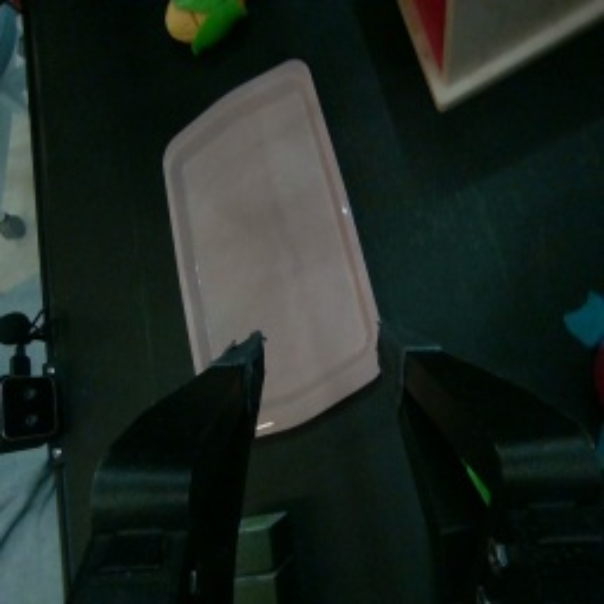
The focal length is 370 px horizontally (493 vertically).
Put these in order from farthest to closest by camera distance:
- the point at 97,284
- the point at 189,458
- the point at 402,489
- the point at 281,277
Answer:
the point at 97,284 > the point at 281,277 > the point at 402,489 > the point at 189,458

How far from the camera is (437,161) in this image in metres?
0.296

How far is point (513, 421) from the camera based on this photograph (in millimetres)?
80

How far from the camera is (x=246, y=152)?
0.352 meters

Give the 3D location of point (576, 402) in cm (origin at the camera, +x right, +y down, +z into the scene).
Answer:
(17.7, 5.0, 23.7)

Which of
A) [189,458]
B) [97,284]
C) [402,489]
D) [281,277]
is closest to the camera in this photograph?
[189,458]

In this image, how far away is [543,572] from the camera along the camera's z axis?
6.5 cm

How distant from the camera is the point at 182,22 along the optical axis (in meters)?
0.383

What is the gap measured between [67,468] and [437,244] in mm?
362

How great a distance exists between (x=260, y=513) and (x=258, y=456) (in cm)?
3.2

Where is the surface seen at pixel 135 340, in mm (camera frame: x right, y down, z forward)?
(-159, 29, 349)

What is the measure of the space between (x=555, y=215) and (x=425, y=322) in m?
0.107

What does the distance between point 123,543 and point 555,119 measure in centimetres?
33.2

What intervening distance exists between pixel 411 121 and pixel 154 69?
0.291 m

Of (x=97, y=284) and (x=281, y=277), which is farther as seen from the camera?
(x=97, y=284)

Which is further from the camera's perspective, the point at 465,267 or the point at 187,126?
the point at 187,126

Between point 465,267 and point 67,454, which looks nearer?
point 465,267

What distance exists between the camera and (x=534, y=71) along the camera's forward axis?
0.286 meters

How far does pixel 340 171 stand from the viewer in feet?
1.049

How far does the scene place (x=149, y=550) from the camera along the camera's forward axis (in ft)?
0.231

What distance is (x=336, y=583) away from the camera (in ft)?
0.851

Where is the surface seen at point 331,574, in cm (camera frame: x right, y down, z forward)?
(2.0, 14.6, 26.1)

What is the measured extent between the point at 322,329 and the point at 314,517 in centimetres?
10.6
